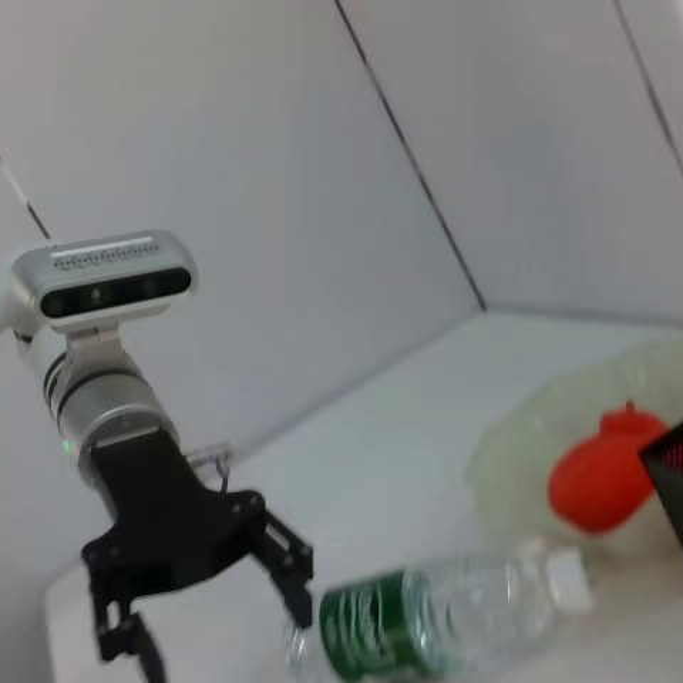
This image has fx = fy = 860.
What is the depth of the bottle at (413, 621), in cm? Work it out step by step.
Real size ≈ 17.2 cm
Edge pixels: (290, 637), (592, 600)
Apparent size = √((592 − 290)² + (637 − 600)²) = 304 px
Depth = focal length × real size ÷ apparent size = 860 × 17.2 ÷ 304 = 48.7 cm
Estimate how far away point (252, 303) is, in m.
0.975
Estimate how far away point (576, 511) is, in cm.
49.5
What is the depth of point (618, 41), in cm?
63.6
